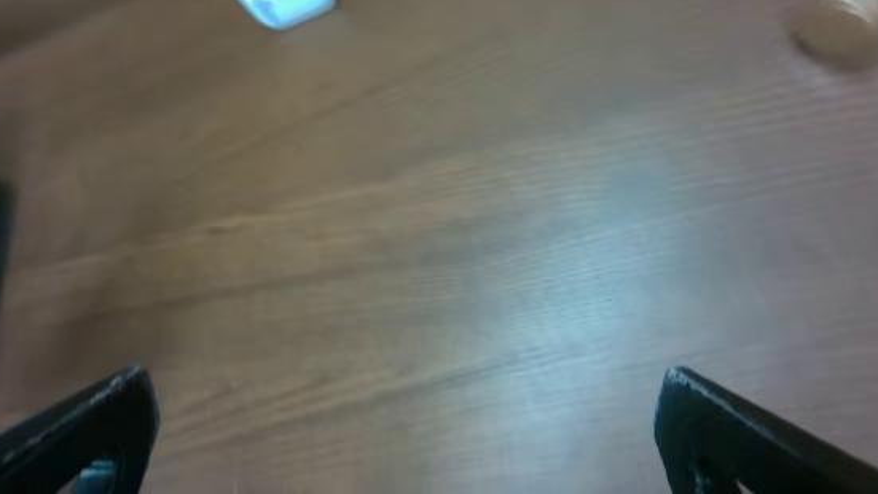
> How far the fingers are from the tan cap at pixel x=851, y=24? Give it in centimetres.
The distance from the fingertips to the tan cap at pixel x=851, y=24 is 38.8 centimeters.
